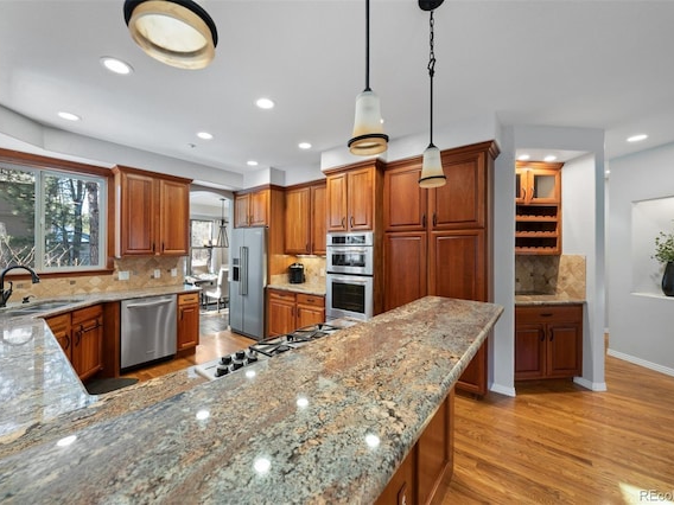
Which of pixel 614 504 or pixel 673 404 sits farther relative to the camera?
pixel 673 404

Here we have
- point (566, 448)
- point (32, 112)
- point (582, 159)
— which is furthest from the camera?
point (582, 159)

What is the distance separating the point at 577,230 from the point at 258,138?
380 cm

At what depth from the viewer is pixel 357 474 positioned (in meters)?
0.48

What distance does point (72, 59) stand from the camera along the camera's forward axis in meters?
1.95

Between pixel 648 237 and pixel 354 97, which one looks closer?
pixel 354 97

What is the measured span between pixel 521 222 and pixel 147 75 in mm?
4076

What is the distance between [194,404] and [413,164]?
310 centimetres

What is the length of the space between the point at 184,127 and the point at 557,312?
14.6ft

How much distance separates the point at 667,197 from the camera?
346 centimetres

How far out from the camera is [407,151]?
326 cm

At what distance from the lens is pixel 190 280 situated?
6206 mm

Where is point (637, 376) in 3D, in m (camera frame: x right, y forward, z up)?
(3.44, 3.34, -1.42)

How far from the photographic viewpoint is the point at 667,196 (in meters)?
3.43

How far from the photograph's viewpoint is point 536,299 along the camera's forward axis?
10.7 feet

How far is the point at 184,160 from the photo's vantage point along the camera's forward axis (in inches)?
164

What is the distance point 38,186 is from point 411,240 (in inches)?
165

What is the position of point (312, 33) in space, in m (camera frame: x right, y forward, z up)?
(-0.15, 1.75, 1.32)

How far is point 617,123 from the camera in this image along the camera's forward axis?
9.68 ft

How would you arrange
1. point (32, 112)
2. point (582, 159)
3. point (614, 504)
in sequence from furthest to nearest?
point (582, 159) > point (32, 112) > point (614, 504)

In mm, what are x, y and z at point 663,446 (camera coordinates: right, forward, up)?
(2423, 2167, -1438)

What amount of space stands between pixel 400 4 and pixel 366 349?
1.75 metres

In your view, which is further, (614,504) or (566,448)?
(566,448)
